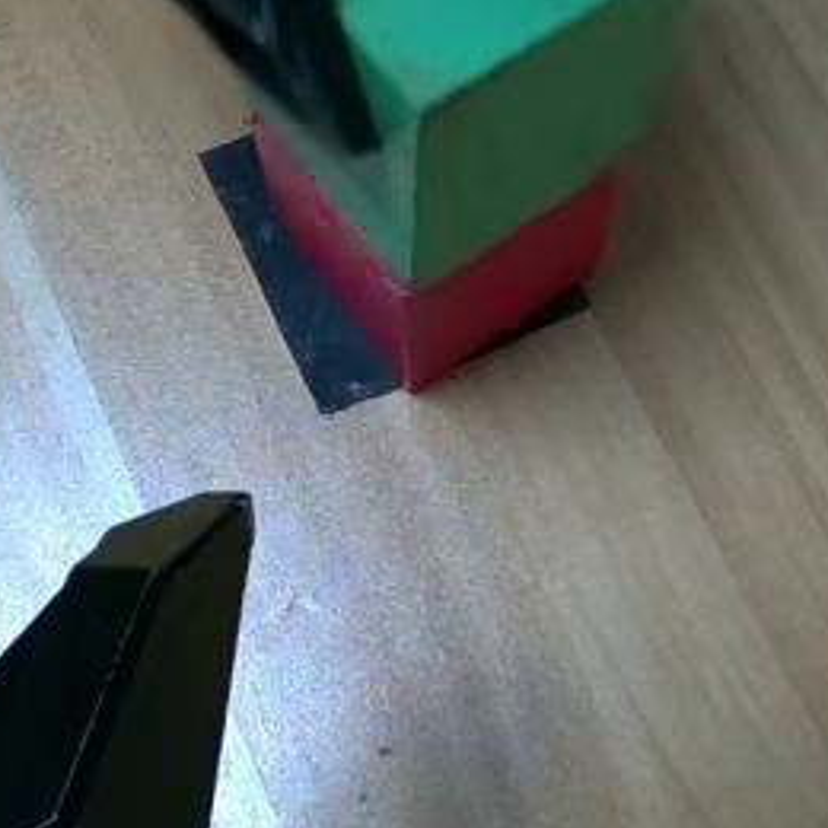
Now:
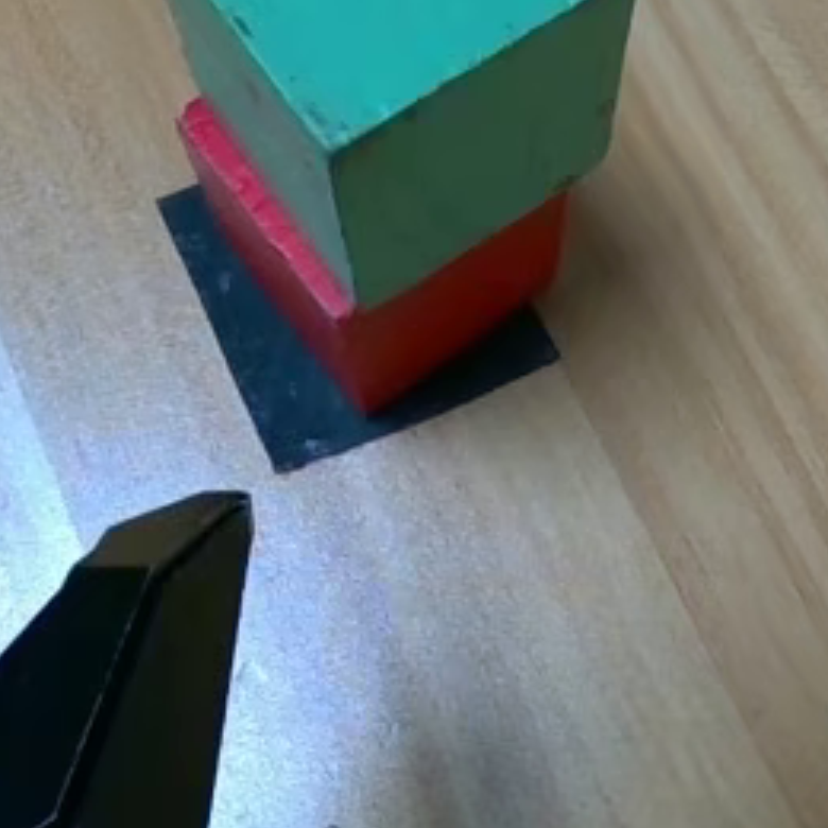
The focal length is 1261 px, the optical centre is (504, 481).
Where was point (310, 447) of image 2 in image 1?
[353, 389]
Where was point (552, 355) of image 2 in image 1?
[583, 303]
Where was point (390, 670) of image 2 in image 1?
[434, 600]
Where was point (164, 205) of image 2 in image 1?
[205, 159]
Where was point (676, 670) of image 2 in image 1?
[706, 597]
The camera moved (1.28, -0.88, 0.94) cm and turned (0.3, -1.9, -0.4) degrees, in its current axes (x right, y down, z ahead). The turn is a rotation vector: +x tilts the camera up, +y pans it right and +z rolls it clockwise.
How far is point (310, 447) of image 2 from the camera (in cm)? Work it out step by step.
In image 1: (353, 389)
Lens distortion: small
Without the rotation = (353, 389) rotated by (-0.3, 1.9, 0.4) degrees = (396, 395)
Parallax in x = 396 - 310 = 86 px
Pixels from centre = 396 - 504 = -108 px
Depth = (focal length * move right - pixels from centre * move ahead) / parallax = (1261 * 1.28 - (-108) * 0.94) / 86 = (1614.08 - (-101.52)) / 86 = 1715.6 / 86 = 19.9 cm
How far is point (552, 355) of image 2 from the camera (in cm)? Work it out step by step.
In image 1: (583, 303)
Lens distortion: small
Without the rotation = (583, 303) rotated by (-0.3, 1.9, 0.4) degrees = (626, 310)
Parallax in x = 626 - 552 = 74 px
Pixels from centre = 626 - 504 = 122 px
Depth = (focal length * move right - pixels from centre * move ahead) / parallax = (1261 * 1.28 - 122 * 0.94) / 74 = (1614.08 - 114.68) / 74 = 1499.4 / 74 = 20.3 cm
